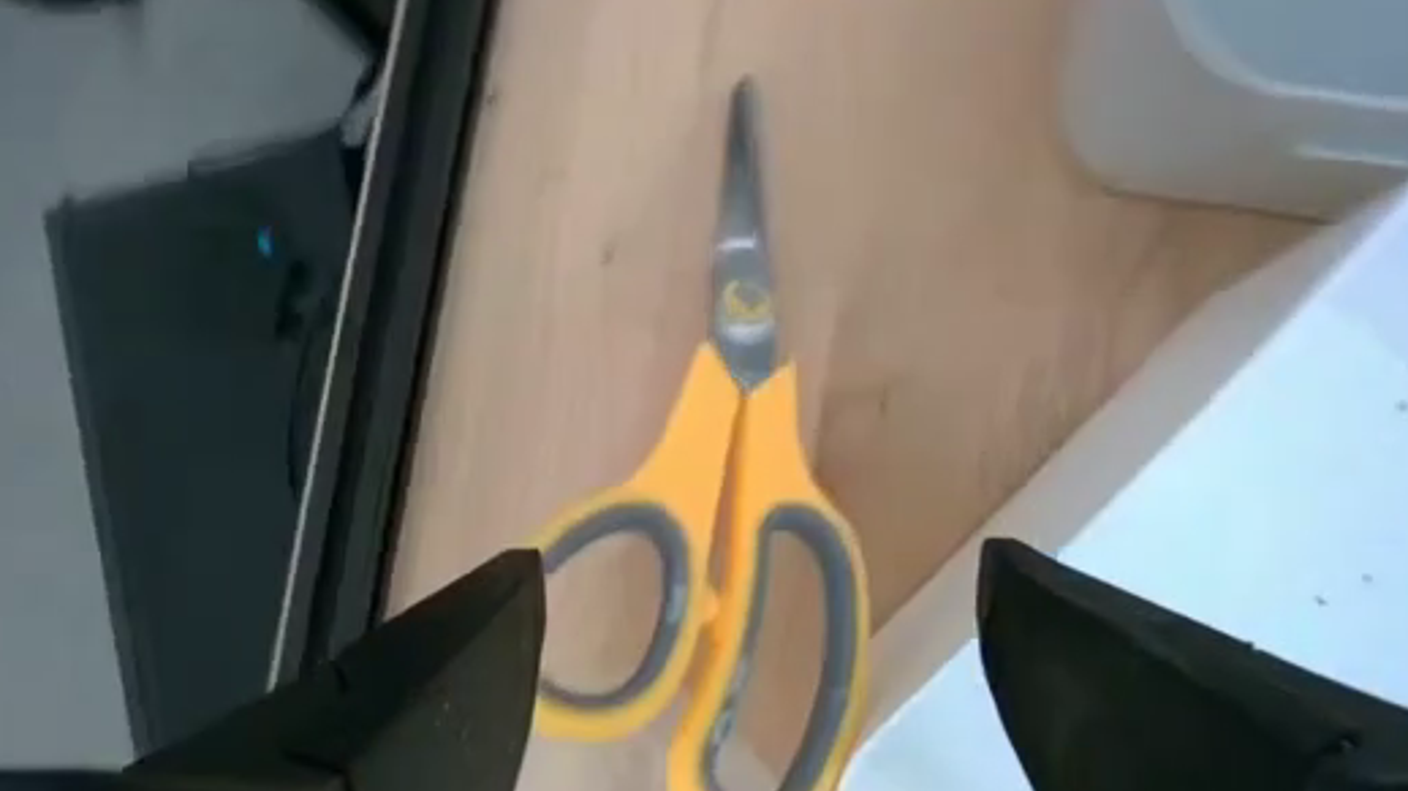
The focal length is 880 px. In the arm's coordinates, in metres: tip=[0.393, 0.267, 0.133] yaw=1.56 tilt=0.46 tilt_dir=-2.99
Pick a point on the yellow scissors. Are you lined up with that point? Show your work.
Yellow scissors: at (724, 572)
Going straight down, the gripper lands at: (752, 554)
Offset right in the image ≈ -0.005 m
Offset up in the image ≈ -0.003 m
Image right, in the arm's axes = (cos(yaw), sin(yaw)) = (cos(1.56), sin(1.56)) = (0.011, 1.000)
Image up, in the arm's axes = (-sin(yaw), cos(yaw)) = (-1.000, 0.011)
Move = offset right × image right + offset up × image up = -0.005 × (0.011, 1.000) + (-0.003) × (-1.000, 0.011) = (0.003, -0.005) m
Target = tip + move = (0.393, 0.267) + (0.003, -0.005) = (0.396, 0.262) m
Length of the move = √(0.003² + (-0.005)²) = 0.006 m
Lined up (within 0.02 m)? 0.006 < 0.02, so yes
